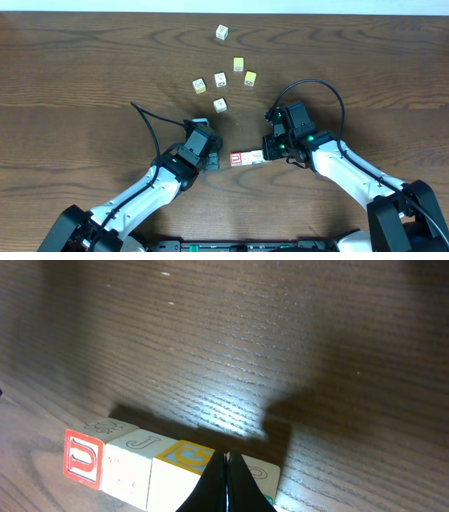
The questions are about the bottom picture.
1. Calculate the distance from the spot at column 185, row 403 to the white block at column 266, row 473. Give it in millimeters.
I'd say 59 mm.
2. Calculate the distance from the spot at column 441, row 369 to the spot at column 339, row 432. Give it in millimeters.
I'd say 48 mm.
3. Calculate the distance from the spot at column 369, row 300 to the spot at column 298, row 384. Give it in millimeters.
I'd say 49 mm.
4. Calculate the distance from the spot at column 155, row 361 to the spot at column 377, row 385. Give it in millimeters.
I'd say 119 mm.
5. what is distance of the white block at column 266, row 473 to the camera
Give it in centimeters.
Maybe 11.6 cm.
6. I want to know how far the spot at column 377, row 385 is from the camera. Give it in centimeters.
The spot at column 377, row 385 sits about 10.3 cm away.
